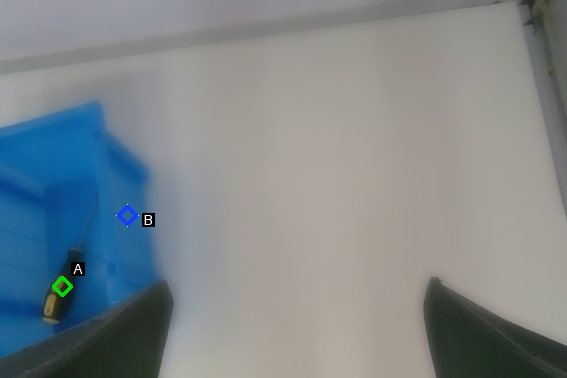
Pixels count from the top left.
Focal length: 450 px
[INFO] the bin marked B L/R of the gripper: Left
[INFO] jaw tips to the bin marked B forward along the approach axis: 0.234 meters
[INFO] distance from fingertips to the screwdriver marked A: 0.431 meters
